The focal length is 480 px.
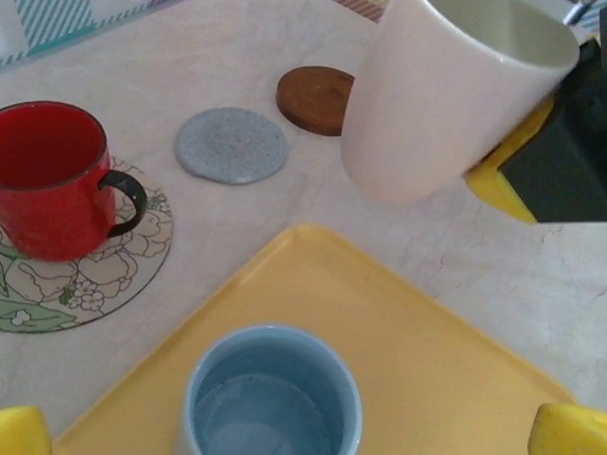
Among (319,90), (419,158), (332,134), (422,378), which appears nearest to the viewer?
(419,158)

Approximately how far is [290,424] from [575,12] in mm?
263

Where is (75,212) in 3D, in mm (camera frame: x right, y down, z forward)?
(-156, -10, 322)

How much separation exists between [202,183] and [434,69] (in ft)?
0.944

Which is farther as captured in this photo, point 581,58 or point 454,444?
point 454,444

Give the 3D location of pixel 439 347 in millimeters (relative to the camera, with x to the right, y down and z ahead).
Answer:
(104, 92, 368)

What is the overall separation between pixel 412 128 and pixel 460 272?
0.800 feet

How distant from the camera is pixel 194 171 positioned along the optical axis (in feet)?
1.445

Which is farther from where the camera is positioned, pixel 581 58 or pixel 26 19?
pixel 26 19

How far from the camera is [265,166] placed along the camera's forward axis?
18.11 inches

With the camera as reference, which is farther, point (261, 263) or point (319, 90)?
point (319, 90)

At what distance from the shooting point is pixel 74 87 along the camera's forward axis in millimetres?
492

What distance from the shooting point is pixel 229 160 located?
1.497 ft

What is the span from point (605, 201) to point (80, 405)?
311 mm

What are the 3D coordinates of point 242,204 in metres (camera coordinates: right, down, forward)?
(-0.055, -0.021, 0.431)

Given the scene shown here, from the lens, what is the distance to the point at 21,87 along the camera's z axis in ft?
1.573

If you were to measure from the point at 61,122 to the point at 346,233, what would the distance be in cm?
24.4

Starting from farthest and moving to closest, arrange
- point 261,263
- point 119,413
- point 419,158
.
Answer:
point 261,263
point 119,413
point 419,158

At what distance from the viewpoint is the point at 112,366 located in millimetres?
318

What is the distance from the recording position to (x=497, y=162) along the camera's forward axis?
0.730 feet

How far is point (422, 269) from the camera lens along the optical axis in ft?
1.375

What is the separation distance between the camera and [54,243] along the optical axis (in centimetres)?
33.8

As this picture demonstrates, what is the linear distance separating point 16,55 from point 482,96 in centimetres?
53.1
